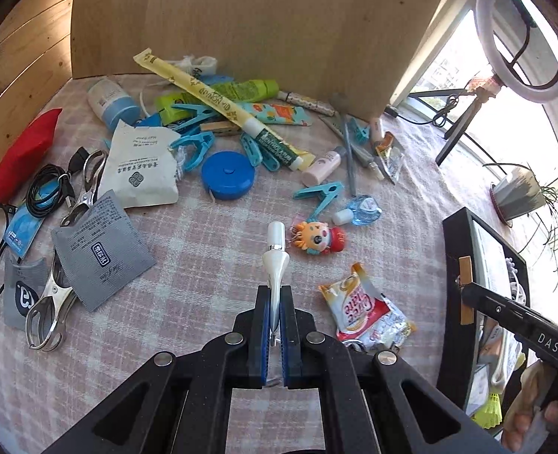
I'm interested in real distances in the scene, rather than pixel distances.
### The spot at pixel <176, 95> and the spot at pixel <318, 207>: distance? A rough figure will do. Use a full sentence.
The estimated distance from the spot at pixel <318, 207> to the spot at pixel <176, 95> is 0.21 m.

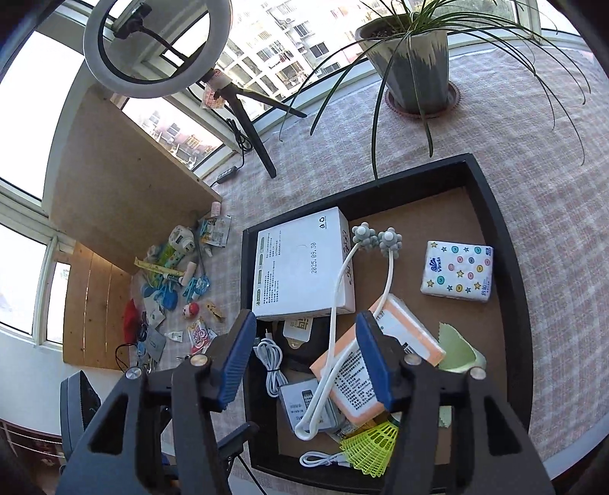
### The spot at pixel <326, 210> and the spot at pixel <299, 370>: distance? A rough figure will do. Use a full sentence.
The estimated distance from the spot at pixel <299, 370> to the spot at pixel <326, 210> is 0.20 m.

